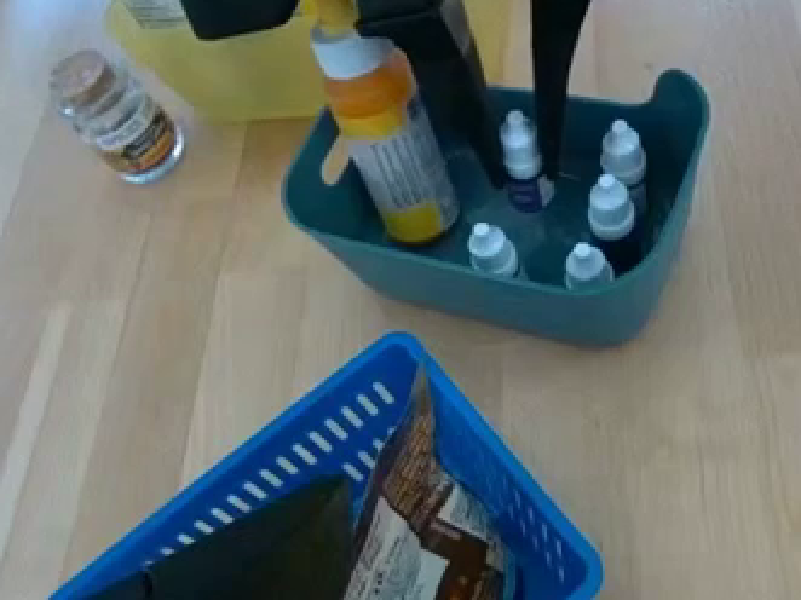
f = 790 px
Comparing the blue basket and the larger yellow bottle, the smaller distance from the camera belongs to the blue basket.
The small jar is roughly 1.6 inches across.
The larger yellow bottle at pixel (376, 131) and the blue basket at pixel (453, 564) sit about 6.5 inches from each other.
